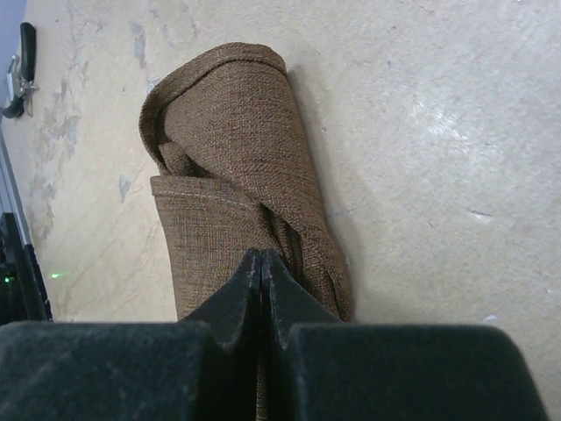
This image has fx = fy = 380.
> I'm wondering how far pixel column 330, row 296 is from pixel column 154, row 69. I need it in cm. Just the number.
17.8
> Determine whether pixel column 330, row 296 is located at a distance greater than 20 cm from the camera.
no
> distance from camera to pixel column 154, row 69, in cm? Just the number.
22.9
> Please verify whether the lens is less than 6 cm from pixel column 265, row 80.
no
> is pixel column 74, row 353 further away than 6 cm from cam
no
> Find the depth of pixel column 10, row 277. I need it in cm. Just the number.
37.3
